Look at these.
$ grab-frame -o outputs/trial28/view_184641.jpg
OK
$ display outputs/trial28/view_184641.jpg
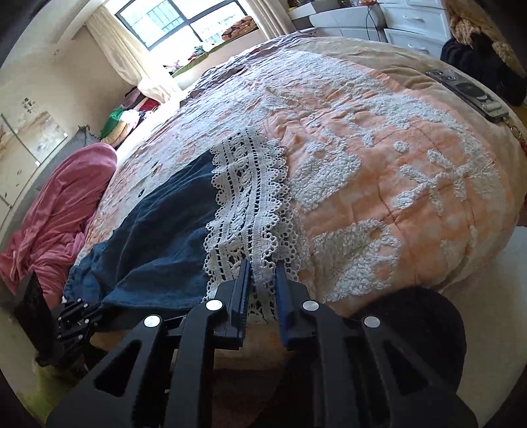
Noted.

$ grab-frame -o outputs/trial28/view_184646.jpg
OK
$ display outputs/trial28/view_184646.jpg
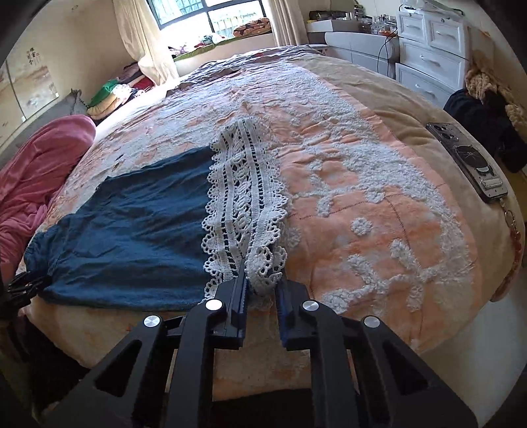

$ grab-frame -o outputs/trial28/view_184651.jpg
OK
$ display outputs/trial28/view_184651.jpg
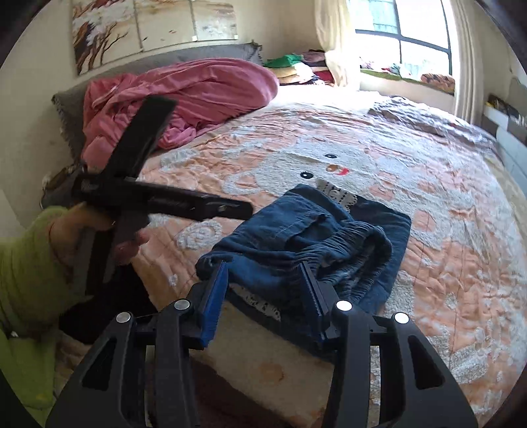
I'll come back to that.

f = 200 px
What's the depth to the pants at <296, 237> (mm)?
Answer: The pants at <296, 237> appears at a camera distance of 194 mm.
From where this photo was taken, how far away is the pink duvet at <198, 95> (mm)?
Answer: In camera coordinates, the pink duvet at <198, 95> has a depth of 738 mm.
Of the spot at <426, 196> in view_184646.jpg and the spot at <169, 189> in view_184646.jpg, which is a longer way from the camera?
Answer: Of the spot at <426, 196> in view_184646.jpg and the spot at <169, 189> in view_184646.jpg, the one sitting further away is the spot at <169, 189> in view_184646.jpg.
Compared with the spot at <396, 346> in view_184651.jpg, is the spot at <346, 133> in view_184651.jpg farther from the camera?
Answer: Yes
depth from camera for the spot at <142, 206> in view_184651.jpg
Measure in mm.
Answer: The range from the camera to the spot at <142, 206> in view_184651.jpg is 131 mm.
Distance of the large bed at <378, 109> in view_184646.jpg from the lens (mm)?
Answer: The large bed at <378, 109> in view_184646.jpg sits 239 mm from the camera.
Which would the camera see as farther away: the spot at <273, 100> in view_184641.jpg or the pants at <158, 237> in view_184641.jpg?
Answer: Between the spot at <273, 100> in view_184641.jpg and the pants at <158, 237> in view_184641.jpg, the one lying at greater depth is the spot at <273, 100> in view_184641.jpg.
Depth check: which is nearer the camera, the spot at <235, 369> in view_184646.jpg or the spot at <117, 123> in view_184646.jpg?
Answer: Between the spot at <235, 369> in view_184646.jpg and the spot at <117, 123> in view_184646.jpg, the one closer to the camera is the spot at <235, 369> in view_184646.jpg.
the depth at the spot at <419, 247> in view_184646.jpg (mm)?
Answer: Relative to the camera, the spot at <419, 247> in view_184646.jpg sits at a depth of 111 mm.
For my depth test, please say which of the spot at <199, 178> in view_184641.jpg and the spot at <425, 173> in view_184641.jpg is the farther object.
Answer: Checking the spot at <199, 178> in view_184641.jpg against the spot at <425, 173> in view_184641.jpg, the farther from the camera turns out to be the spot at <199, 178> in view_184641.jpg.
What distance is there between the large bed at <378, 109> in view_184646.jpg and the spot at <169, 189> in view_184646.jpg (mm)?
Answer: The distance from the large bed at <378, 109> in view_184646.jpg to the spot at <169, 189> in view_184646.jpg is 316 mm.
